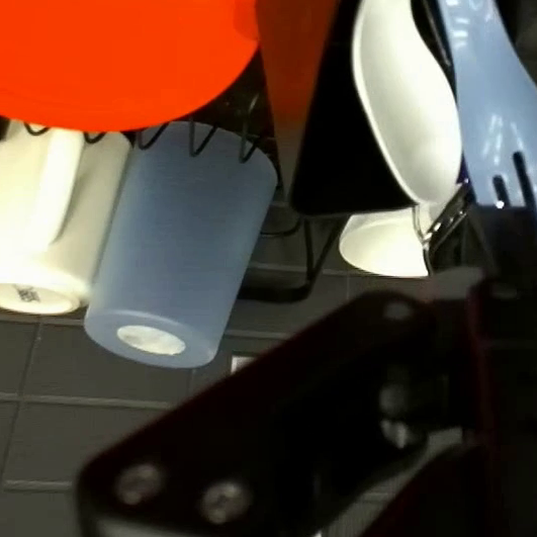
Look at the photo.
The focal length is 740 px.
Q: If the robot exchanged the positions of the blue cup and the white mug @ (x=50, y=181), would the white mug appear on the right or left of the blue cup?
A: right
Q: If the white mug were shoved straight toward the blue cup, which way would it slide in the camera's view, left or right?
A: right
